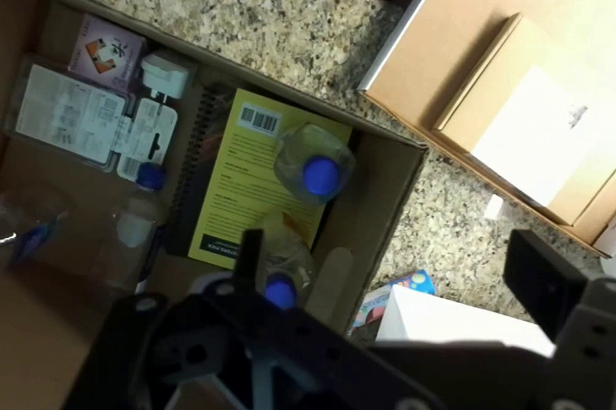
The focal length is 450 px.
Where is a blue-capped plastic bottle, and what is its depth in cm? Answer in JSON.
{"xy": [315, 158], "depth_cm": 34.2}
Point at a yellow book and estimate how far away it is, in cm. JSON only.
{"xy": [247, 193], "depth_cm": 52.2}
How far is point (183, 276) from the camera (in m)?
0.58
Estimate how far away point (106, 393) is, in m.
0.08
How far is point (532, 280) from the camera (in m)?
0.14
